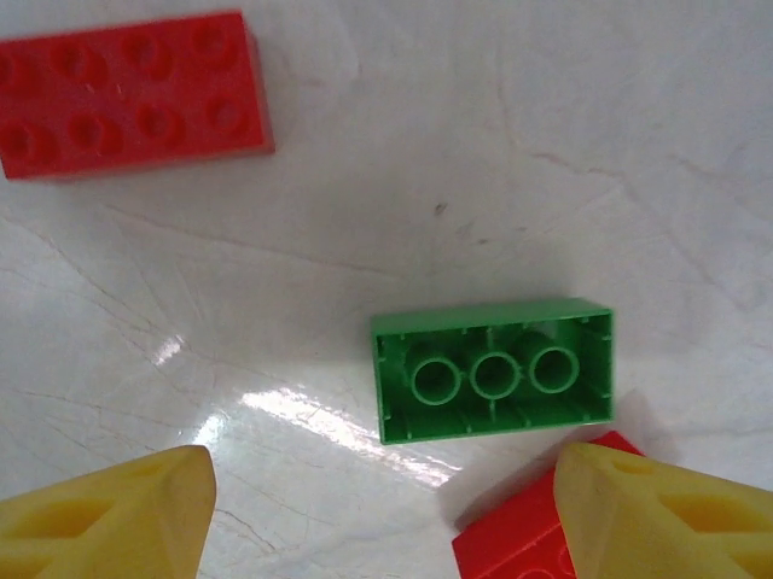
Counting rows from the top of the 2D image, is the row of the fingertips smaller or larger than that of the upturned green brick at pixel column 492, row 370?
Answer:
Larger
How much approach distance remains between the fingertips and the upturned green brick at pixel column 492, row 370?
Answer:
1.6 inches
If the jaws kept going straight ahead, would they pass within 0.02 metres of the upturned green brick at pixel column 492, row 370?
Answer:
No
